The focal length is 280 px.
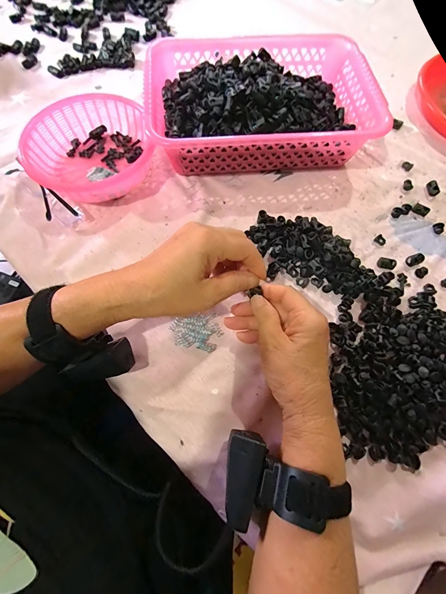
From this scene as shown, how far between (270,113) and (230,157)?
0.071 m

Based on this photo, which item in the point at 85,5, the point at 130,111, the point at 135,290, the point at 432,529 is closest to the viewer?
the point at 135,290

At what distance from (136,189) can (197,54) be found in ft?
0.758

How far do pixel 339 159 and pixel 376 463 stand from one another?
37.5 cm

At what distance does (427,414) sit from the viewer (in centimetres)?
27.5

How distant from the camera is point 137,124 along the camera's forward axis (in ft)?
1.356

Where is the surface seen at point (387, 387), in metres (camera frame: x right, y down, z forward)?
(0.166, 0.091, 0.283)

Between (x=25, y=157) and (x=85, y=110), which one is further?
(x=85, y=110)

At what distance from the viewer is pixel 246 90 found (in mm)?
352

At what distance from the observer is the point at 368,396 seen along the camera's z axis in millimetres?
284

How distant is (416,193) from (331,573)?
0.443m

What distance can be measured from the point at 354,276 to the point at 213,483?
26.9 cm

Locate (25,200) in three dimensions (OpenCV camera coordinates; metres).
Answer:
(-0.264, -0.129, 0.377)

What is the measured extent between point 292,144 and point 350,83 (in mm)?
169

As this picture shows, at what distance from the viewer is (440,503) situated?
25.0 centimetres

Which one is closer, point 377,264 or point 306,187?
point 377,264

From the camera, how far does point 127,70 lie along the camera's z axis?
49.4 centimetres

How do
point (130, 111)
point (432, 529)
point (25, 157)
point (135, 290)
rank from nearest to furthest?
point (135, 290) → point (432, 529) → point (25, 157) → point (130, 111)

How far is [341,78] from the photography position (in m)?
0.433

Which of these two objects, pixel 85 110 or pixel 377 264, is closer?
pixel 377 264

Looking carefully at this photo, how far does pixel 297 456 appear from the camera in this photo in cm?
22.4

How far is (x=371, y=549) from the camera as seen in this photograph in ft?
0.790

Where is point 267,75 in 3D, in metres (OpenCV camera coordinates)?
(0.062, -0.305, 0.389)
